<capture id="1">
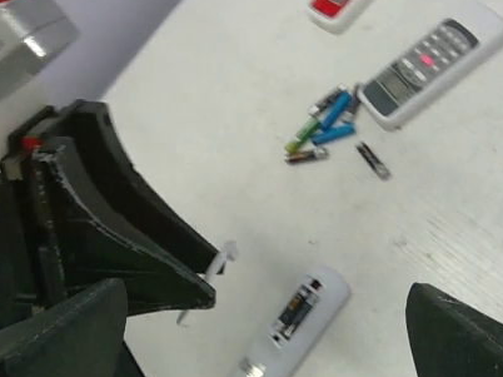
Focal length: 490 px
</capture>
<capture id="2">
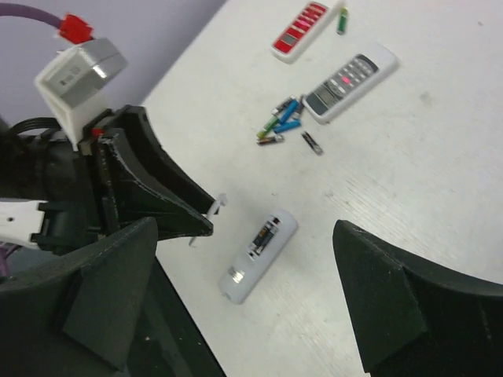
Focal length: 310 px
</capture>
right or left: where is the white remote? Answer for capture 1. Right
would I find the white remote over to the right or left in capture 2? Right
